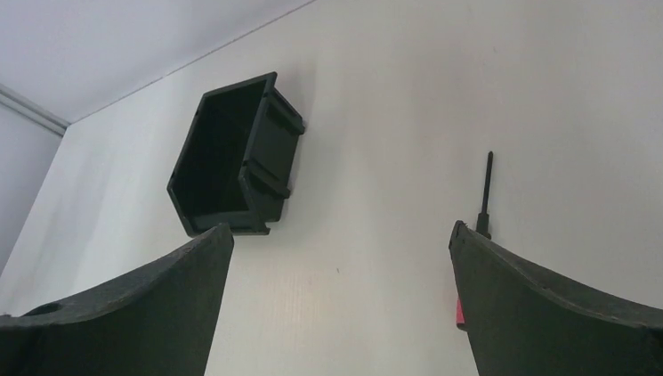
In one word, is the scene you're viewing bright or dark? Bright
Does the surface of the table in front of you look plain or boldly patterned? It looks plain, with no bold pattern.
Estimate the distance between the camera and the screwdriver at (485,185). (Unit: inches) 12.6in
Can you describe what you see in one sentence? I see a pale tabletop with an empty black bin and a screwdriver with a black and red handle, which is partly hidden by one of my two dark gripper fingers.
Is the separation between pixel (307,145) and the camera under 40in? yes
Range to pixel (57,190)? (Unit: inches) 28.5in
